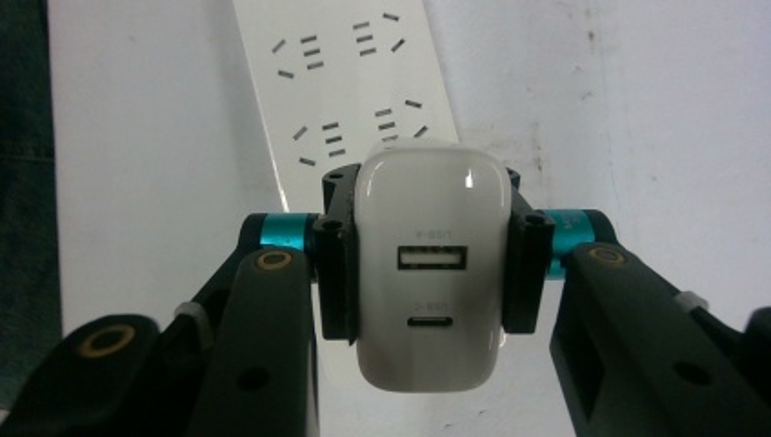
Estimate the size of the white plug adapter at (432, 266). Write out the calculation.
Actual size ≈ 6.0 cm
Endpoints: (432, 142), (432, 390)
Apparent size = 390 - 142 = 248 px
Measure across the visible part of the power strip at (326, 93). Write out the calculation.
Actual size ≈ 8.2 cm
Endpoints: (261, 109), (436, 67)
Apparent size = √((436 - 261)² + (109 - 67)²) = 180 px
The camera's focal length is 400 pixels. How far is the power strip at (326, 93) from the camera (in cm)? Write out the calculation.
Distance from the camera = focal length · actual size / apparent size = 400 · 8.2 / 180 = 18.2 cm
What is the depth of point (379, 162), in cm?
8.6
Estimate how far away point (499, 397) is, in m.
0.205
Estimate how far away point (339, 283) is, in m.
0.088
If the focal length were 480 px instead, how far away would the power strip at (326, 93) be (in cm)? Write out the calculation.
Distance from the camera = focal length · actual size / apparent size = 480 · 8.2 / 180 = 21.9 cm
